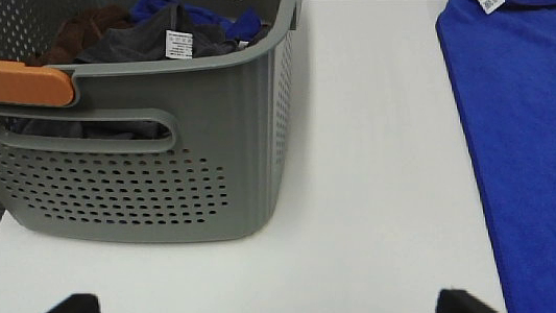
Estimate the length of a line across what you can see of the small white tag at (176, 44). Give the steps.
Physical span ~ 2.5 cm
Endpoints: (166, 44), (192, 44)
Span in the image = 192 - 166 = 26 px
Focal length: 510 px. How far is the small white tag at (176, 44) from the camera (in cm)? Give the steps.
Depth = focal length * physical span / span in the image = 510 * 2.5 / 26 = 49.0 cm
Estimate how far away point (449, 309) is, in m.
0.11
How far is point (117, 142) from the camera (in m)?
0.33
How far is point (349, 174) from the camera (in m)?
0.48
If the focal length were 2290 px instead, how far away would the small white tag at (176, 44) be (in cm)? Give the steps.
Depth = focal length * physical span / span in the image = 2290 * 2.5 / 26 = 220.2 cm
